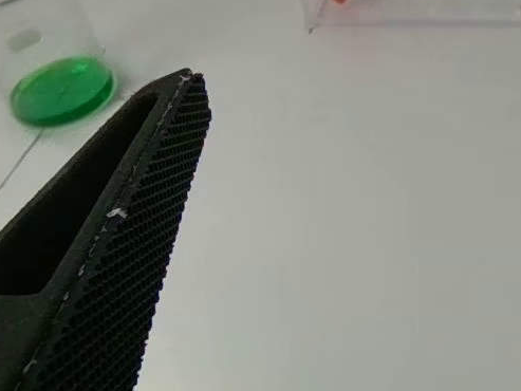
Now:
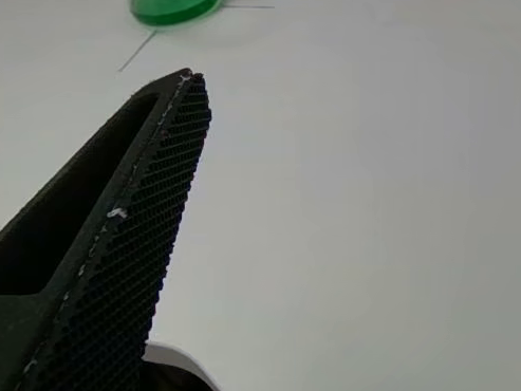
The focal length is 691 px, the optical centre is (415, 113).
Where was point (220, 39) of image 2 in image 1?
hidden
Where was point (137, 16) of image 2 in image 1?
[18, 118]
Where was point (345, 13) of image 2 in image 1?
[254, 106]
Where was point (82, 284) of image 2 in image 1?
on the gripper
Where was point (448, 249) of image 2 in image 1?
out of view
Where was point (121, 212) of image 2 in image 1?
on the gripper
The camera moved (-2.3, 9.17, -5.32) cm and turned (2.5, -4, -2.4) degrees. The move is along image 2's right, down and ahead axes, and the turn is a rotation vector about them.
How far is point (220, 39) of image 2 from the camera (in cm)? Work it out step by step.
In image 1: hidden, so can't triangulate
Depth ≈ 53.0 cm
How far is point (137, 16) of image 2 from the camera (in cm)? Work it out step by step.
In image 1: (18, 118)
Lens distortion: small
With the camera's turn undone = (18, 118) rotated by (-2.5, 4, 2.4) degrees = (79, 132)
Shift in y = 132 - 16 = 116 px
Pixels from centre = 132 - 113 = 19 px
Depth = (focal length · move down - pixels from centre · move ahead) / shift = (691 · 9.17 - 19 · (-5.32)) / 116 = (6336.47 - (-101.08)) / 116 = 6437.55 / 116 = 55.5 cm
